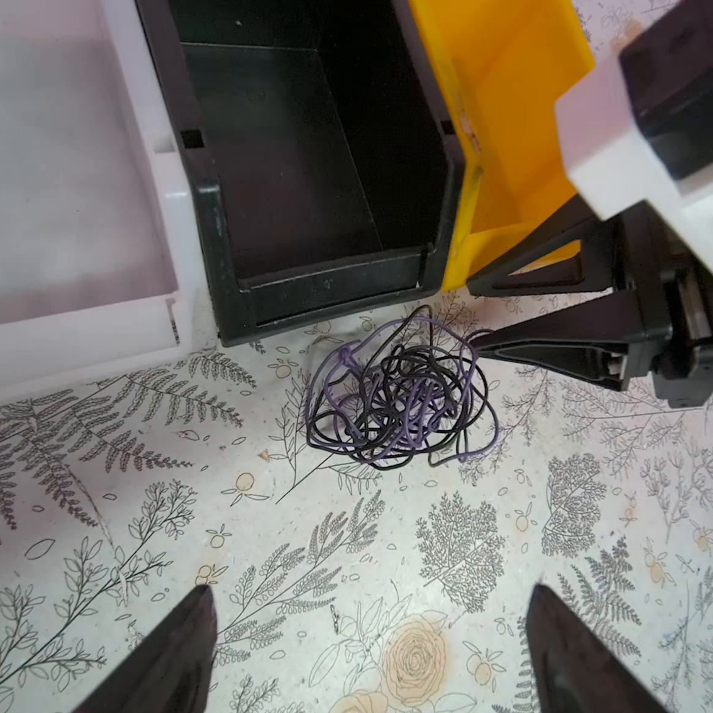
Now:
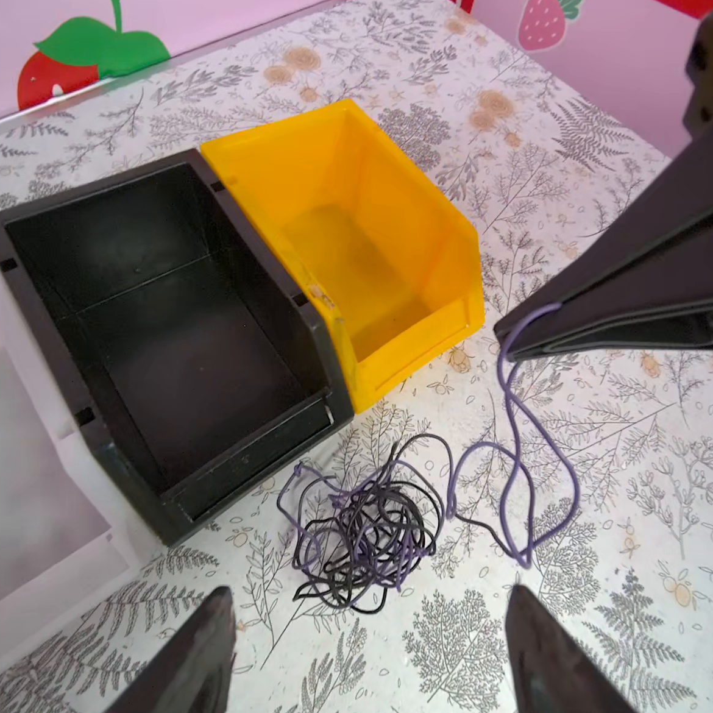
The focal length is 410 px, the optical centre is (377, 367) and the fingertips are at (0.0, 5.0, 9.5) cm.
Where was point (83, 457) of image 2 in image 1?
[178, 187]
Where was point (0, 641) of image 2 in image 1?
[2, 370]
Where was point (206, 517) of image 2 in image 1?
[266, 329]
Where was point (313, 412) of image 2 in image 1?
[405, 266]
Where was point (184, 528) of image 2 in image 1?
[244, 330]
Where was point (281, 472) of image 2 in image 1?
[345, 318]
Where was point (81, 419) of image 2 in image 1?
[186, 141]
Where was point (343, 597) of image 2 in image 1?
[368, 454]
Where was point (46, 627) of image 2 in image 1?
[61, 375]
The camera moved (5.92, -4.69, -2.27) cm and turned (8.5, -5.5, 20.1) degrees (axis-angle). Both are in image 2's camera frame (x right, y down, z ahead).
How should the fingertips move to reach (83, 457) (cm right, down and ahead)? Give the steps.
Match in image 1: (178, 187)
Lens distortion: small, but non-square pixels can throw off triangulation
Depth by eye ≈ 17.2 cm
Right of the camera ≈ -12.4 cm
Down from the camera ≈ 3.5 cm
Offset = (right, down, depth) - fingertips = (-12.4, 3.5, 17.2) - (0.0, 5.0, 9.5) = (-12.4, -1.5, 7.7) cm
Is that point where the fingertips would close? no
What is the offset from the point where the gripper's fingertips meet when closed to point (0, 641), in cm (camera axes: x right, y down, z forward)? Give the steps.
Match in image 1: (2, 370)
Lens distortion: small, but non-square pixels can throw off triangulation
Depth by eye ≈ 17.2 cm
Right of the camera ≈ -15.9 cm
Down from the camera ≈ 10.8 cm
Offset = (right, down, depth) - fingertips = (-15.9, 10.8, 17.2) - (0.0, 5.0, 9.5) = (-15.9, 5.8, 7.7) cm
Is that point where the fingertips would close? no
